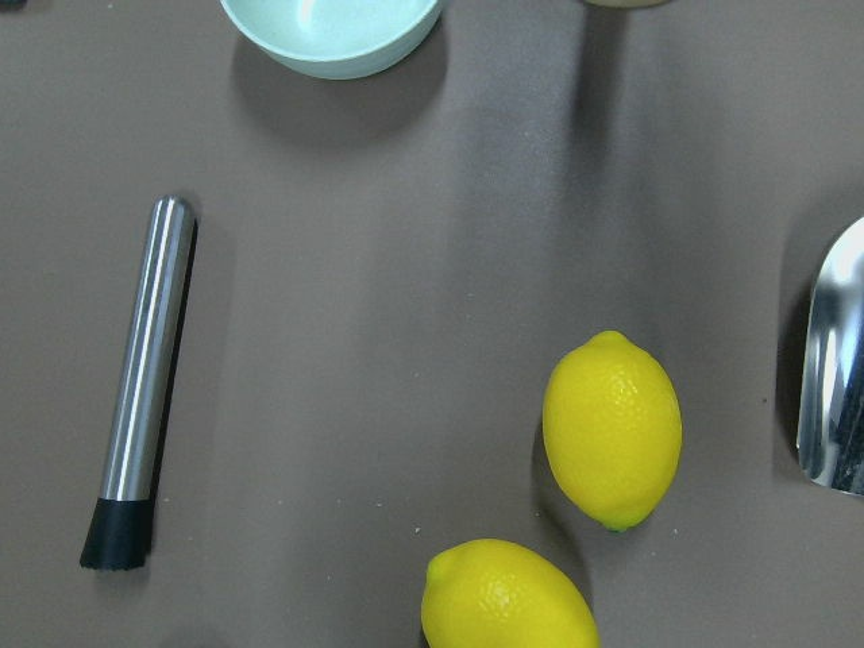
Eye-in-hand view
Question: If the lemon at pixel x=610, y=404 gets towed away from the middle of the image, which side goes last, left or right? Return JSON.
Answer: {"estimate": "left"}

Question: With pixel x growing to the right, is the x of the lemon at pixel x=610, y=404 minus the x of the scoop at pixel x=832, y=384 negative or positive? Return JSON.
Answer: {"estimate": "negative"}

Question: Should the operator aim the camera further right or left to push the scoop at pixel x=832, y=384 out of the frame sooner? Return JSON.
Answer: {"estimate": "left"}

